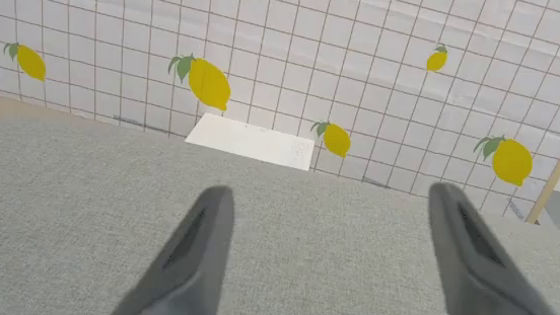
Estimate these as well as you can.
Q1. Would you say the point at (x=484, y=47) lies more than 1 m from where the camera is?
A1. no

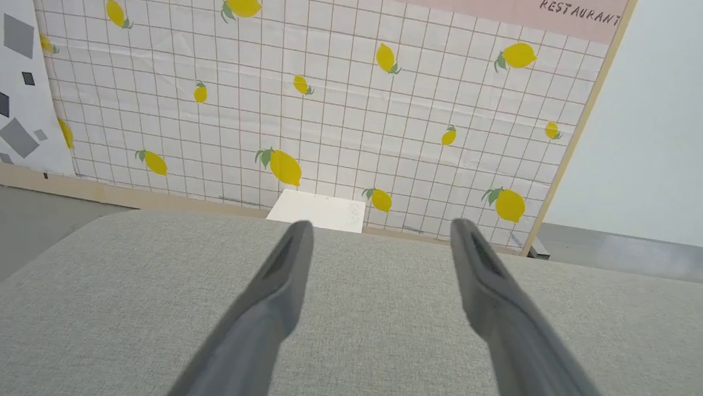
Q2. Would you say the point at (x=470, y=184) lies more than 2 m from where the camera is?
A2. no

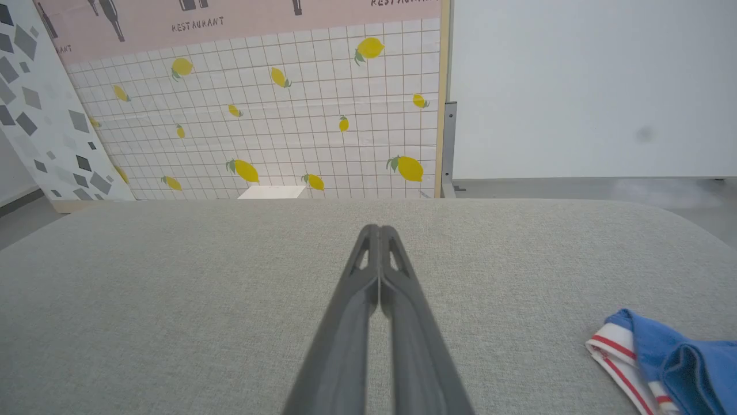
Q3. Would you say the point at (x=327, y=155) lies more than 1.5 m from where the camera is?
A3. no

